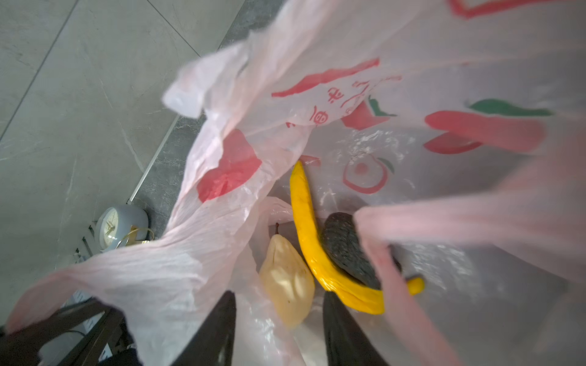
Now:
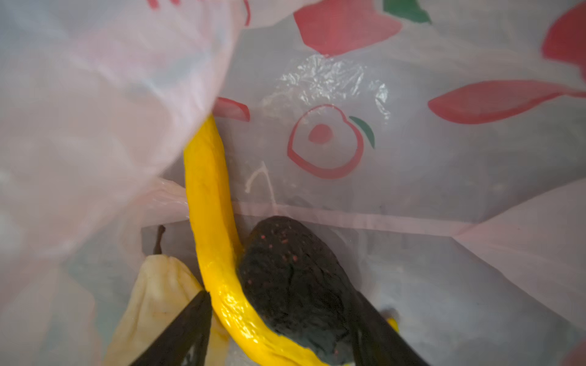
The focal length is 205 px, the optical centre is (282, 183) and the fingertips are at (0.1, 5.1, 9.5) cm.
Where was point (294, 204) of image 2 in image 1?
[349, 210]
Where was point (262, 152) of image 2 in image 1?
[329, 182]
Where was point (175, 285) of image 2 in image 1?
[288, 248]
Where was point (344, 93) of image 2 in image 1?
[372, 146]
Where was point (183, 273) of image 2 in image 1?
[290, 244]
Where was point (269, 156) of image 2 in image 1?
[333, 184]
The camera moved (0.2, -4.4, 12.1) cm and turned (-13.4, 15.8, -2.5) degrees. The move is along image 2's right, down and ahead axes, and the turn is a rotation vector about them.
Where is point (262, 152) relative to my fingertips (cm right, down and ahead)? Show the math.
Match in image 1: (329, 182)
Lens distortion: small, but non-square pixels can throw off triangulation
Estimated depth ~ 14.7 cm
Right of the camera ~ -1.4 cm
Down from the camera ~ -2.0 cm
From the fingertips = (right, down, depth) - fingertips = (-1.4, -2.0, 14.7) - (0.1, 5.1, 9.5) = (-1.5, -7.1, 5.2) cm
Between the fingers? no
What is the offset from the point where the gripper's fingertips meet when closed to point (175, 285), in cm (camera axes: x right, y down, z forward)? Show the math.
Match in image 1: (288, 248)
Lens distortion: small
Without the rotation = (288, 248) rotated by (13.4, -15.8, 2.5) degrees = (229, 198)
Parallax in y = 198 - 285 = -87 px
Pixels from centre = 198 - 183 = 15 px
Depth = (focal length * move down - pixels from centre * move ahead) / parallax = (205 * (-4.4) - 15 * 12.1) / (-87) = (-902 - 181.5) / (-87) = -1083.5 / (-87) = 12.5 cm
Right of the camera ~ -6.5 cm
Down from the camera ~ 5.8 cm
From the fingertips = (right, down, depth) - fingertips = (-6.5, 5.8, 12.5) - (0.1, 5.1, 9.5) = (-6.6, 0.7, 3.0) cm
Between the fingers? no
